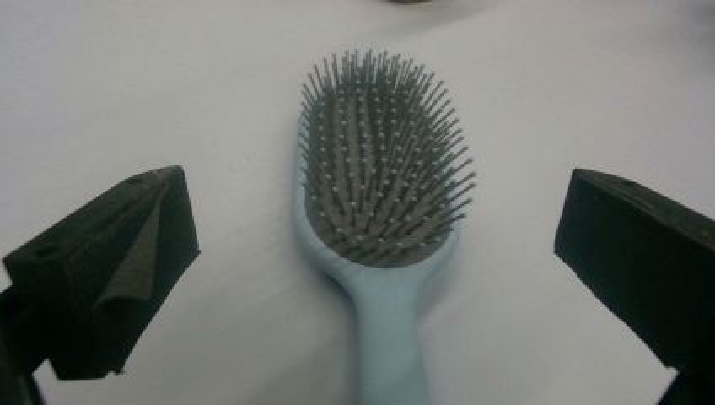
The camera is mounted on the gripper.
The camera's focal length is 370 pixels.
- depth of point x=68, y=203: 6 inches
